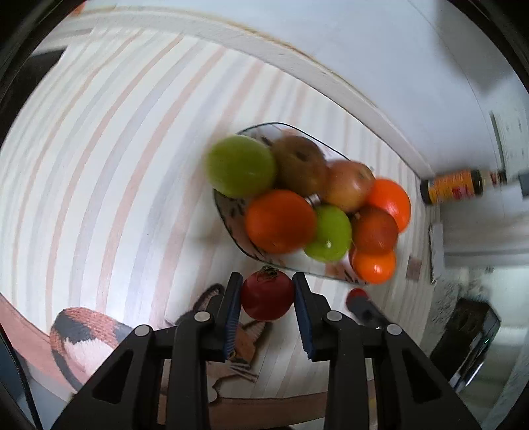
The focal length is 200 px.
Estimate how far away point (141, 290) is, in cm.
17.6
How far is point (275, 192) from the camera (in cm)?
18.1
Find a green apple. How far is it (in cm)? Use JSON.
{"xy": [241, 169], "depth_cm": 15.2}
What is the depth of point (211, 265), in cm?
20.8
